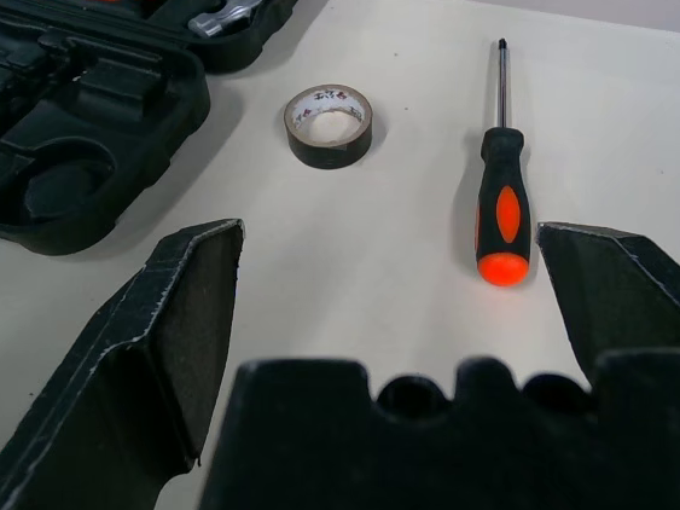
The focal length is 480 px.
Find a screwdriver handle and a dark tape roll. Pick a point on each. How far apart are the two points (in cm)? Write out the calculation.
Screwdriver handle: pixel (504, 229), depth ≈ 20.8 cm
Dark tape roll: pixel (321, 99), depth ≈ 27.9 cm
Difference across the image ≈ 11.3 cm
Depth difference = 27.9 - 20.8 = 7.1 cm
Distance = √(difference across the image² + depth difference²) = √(11.3² + 7.1²) = 13.3 cm
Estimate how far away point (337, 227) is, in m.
0.24
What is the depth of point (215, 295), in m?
0.08
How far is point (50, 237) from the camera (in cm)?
22.2
